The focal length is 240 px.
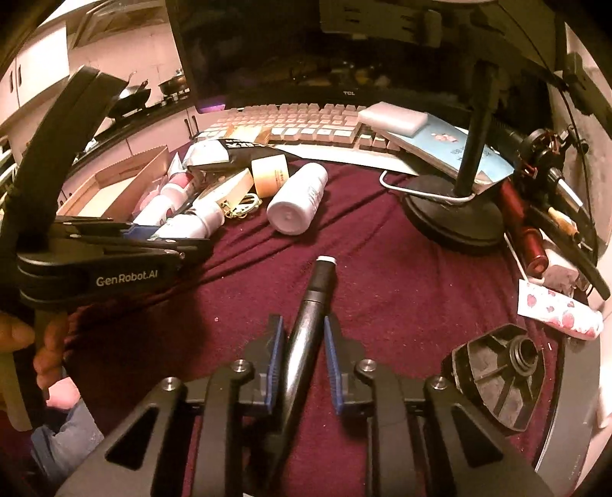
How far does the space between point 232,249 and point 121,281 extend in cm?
10.7

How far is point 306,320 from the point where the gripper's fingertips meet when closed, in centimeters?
1.5

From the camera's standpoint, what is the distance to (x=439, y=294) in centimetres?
13.3

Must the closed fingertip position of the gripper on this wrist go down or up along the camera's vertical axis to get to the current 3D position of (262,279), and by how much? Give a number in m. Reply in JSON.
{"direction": "up", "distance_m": 0.023}

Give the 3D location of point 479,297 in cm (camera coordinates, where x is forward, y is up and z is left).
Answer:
(12.6, -2.6, -11.9)

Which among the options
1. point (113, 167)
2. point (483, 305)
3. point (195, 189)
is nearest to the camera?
point (483, 305)

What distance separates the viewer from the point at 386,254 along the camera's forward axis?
6.37 inches

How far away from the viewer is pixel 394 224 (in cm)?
18.3

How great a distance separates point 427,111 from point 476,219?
0.754 ft

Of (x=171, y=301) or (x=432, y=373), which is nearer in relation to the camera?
(x=432, y=373)

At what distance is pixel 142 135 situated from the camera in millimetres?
816

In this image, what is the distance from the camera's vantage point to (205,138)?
0.356m

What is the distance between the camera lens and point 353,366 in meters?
0.078

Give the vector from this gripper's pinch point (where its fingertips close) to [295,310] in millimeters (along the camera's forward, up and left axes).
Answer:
(7, 6, 5)

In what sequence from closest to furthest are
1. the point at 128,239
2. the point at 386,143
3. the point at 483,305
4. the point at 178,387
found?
the point at 178,387 → the point at 128,239 → the point at 483,305 → the point at 386,143

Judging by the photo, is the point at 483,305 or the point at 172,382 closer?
the point at 172,382

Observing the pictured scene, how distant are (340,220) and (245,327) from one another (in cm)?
11.4

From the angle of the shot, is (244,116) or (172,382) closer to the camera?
(172,382)

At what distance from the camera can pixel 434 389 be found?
61 millimetres

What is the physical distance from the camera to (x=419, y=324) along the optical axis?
0.121 metres

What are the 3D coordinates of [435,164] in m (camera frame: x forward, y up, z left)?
(0.204, 0.098, -0.138)

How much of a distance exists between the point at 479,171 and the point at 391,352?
0.626ft

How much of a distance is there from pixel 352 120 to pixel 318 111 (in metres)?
0.071

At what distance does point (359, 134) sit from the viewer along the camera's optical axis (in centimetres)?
28.7

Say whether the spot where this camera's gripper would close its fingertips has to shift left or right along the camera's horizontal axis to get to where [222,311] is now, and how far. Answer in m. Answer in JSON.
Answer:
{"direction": "left", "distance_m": 0.052}

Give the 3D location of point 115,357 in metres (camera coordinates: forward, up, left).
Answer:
(0.115, -0.069, 0.131)

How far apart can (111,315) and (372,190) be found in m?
0.263
